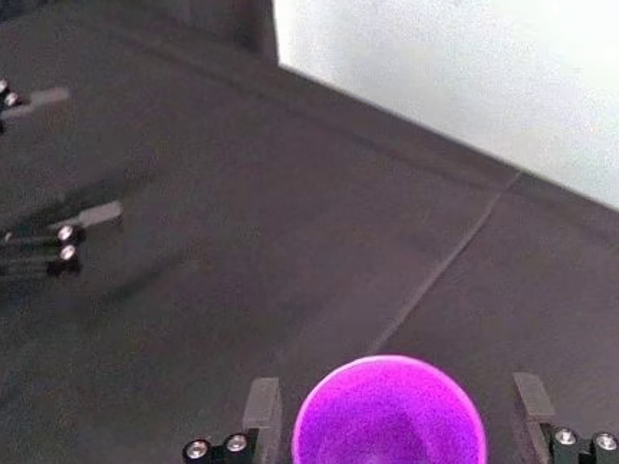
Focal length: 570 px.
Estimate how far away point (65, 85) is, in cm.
54.2
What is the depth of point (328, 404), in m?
0.226
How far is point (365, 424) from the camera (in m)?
0.243
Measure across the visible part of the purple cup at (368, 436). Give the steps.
True size ≈ 6.9 cm
Edge pixels: (291, 443), (483, 428)
Apparent size = sqrt((483 - 291)^2 + (443 - 428)^2) = 193 px
